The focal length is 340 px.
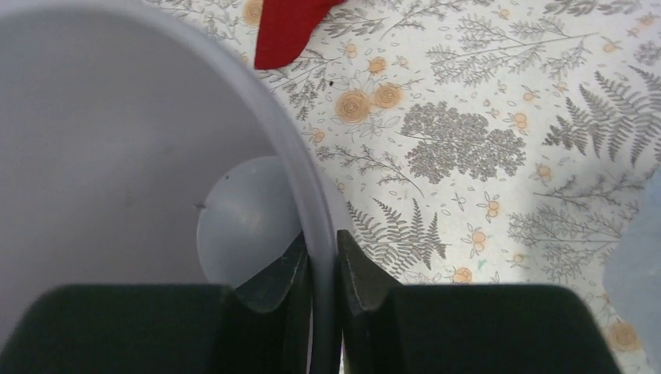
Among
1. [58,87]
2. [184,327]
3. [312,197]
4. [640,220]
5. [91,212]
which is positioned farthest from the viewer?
[640,220]

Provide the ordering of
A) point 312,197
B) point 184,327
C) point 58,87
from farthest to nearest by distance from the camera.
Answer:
point 58,87 → point 312,197 → point 184,327

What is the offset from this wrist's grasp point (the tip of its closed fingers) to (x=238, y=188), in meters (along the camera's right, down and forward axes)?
(-0.058, -0.020, 0.064)

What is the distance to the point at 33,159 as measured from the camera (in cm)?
18.6

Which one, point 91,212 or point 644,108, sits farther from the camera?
point 644,108

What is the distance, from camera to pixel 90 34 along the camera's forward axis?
15.9cm

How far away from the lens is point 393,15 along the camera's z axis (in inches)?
15.15

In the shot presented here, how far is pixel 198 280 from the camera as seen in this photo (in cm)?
22.0

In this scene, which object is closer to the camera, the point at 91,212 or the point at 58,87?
the point at 58,87

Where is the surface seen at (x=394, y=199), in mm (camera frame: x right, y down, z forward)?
(69, 10, 368)

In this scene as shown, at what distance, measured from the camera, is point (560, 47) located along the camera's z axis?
1.129 feet

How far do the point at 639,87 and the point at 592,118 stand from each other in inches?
1.98

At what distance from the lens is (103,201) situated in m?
0.203

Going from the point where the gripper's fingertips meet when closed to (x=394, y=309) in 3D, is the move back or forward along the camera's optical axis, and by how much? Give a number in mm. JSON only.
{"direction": "back", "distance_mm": 114}

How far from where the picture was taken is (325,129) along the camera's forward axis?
391 millimetres

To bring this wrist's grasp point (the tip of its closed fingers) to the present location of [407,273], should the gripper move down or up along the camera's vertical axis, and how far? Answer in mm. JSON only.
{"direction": "down", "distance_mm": 70}

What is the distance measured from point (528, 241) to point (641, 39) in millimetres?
228

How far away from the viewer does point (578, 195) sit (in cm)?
33.0

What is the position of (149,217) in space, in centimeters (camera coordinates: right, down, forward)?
(-11.6, 1.7, 21.2)

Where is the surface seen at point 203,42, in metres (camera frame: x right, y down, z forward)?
(-0.052, -0.060, 0.134)

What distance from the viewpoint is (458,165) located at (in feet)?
1.170

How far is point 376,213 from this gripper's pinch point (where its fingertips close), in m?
0.227

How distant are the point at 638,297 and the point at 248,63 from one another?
1.590ft

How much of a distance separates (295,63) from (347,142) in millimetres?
119

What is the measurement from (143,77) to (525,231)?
353mm

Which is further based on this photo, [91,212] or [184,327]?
[91,212]

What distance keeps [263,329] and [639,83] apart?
0.437 m
